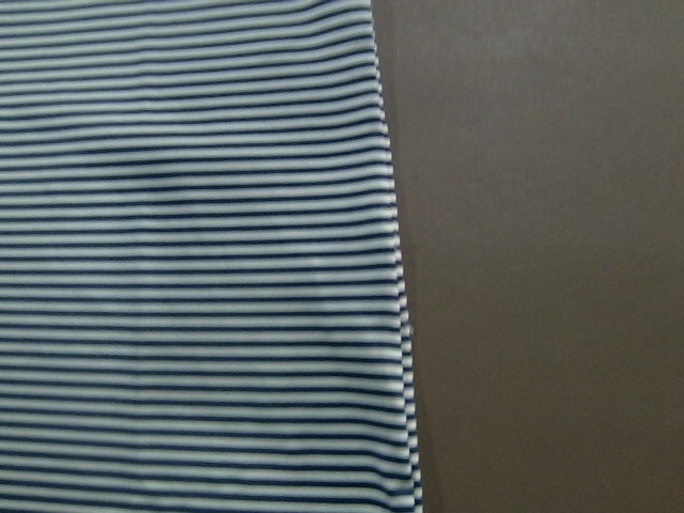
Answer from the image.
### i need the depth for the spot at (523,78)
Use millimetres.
Around 217 millimetres.

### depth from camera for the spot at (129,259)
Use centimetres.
Approximately 24.0 centimetres.

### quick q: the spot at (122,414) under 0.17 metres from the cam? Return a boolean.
false

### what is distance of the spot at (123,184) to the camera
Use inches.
Looks like 9.7 inches.

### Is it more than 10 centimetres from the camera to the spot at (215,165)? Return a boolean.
true

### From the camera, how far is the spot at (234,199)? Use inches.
The camera is 9.2 inches from the spot at (234,199).

